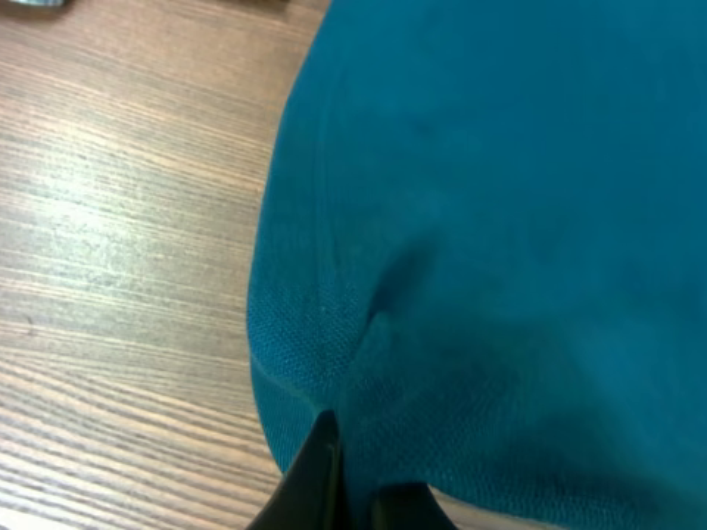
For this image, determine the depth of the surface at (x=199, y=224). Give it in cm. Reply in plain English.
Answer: Depth: 28.0 cm.
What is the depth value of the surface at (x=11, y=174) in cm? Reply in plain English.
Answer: 26.6 cm from the camera.
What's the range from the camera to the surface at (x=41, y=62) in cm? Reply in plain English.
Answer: Looks like 27.5 cm.
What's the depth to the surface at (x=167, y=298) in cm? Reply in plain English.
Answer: Looks like 27.2 cm.
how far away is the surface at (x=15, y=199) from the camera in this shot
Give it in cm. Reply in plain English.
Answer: Roughly 26.5 cm.
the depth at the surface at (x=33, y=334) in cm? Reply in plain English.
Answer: Its depth is about 25.9 cm.
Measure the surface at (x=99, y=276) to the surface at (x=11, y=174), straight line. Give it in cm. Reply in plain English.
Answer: That's roughly 7.5 cm.
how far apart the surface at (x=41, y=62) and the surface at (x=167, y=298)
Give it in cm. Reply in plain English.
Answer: That's roughly 15.5 cm.
